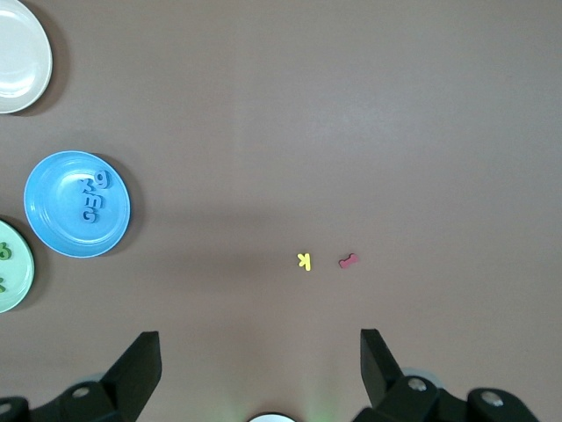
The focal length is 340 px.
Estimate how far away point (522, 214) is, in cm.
61.3
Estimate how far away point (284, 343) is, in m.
0.673
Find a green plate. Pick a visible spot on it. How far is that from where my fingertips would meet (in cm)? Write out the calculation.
Where the fingertips would meet: pixel (260, 336), depth ≈ 16.4 cm
Green plate: pixel (13, 263), depth ≈ 65.4 cm
Forward = object depth - fingertip depth = 65.4 - 16.4 = 49.0 cm
Right of the fingertips ≈ -51.3 cm
Down from the fingertips ≈ 3.9 cm
Distance = √(forward² + right² + down²) = √(49.0² + (-51.3)² + 3.9²) = 71.0 cm
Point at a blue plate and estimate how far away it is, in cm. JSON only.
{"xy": [56, 225], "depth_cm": 63.7}
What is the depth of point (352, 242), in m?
0.634
